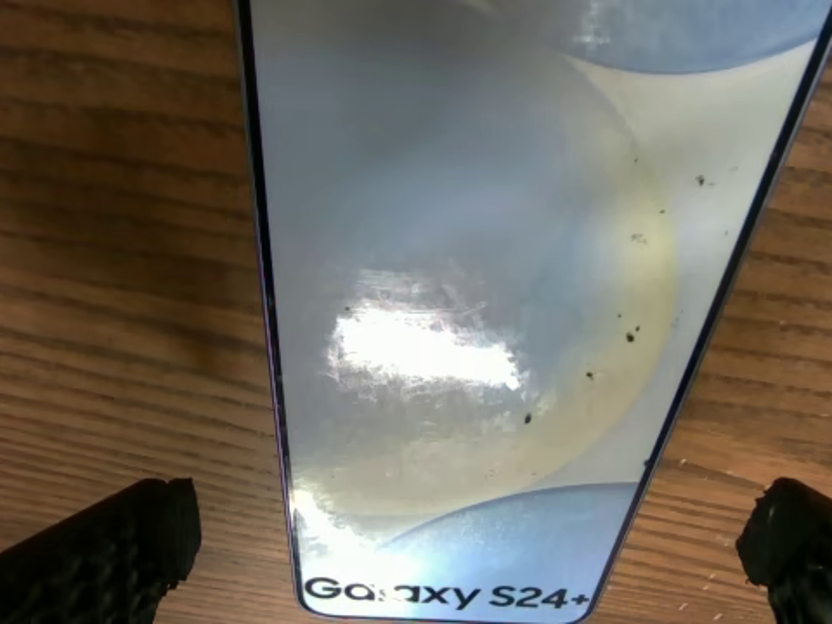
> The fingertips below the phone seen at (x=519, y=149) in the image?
yes
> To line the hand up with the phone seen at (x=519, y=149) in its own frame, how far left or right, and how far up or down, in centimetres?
right by 1.1 centimetres, up by 5.8 centimetres
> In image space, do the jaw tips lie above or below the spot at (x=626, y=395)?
below
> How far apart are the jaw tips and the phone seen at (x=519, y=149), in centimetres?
6.0 centimetres
